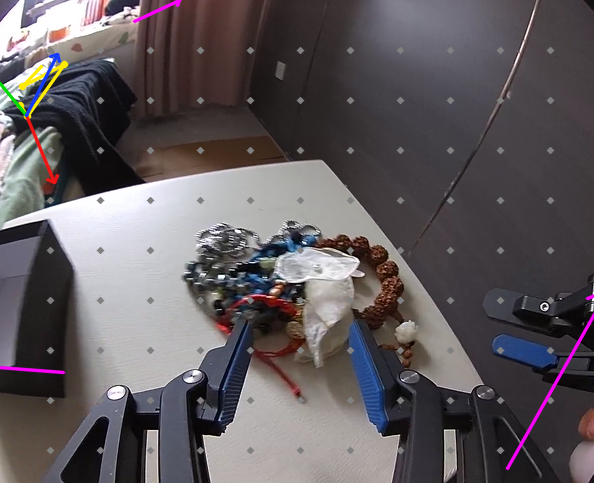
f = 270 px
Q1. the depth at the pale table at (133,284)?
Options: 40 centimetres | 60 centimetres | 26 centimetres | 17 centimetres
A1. 17 centimetres

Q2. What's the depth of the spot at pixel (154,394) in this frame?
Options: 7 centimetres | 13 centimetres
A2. 7 centimetres

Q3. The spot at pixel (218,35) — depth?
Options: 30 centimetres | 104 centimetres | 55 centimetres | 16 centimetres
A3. 104 centimetres

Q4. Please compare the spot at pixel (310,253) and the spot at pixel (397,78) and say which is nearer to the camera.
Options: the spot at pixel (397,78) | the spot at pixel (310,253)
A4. the spot at pixel (310,253)

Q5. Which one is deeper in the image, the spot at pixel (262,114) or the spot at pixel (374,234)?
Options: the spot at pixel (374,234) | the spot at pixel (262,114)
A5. the spot at pixel (262,114)

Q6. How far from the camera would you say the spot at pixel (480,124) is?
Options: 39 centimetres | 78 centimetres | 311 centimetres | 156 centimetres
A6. 39 centimetres

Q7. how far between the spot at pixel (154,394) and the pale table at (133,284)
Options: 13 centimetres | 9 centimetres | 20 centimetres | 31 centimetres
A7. 13 centimetres

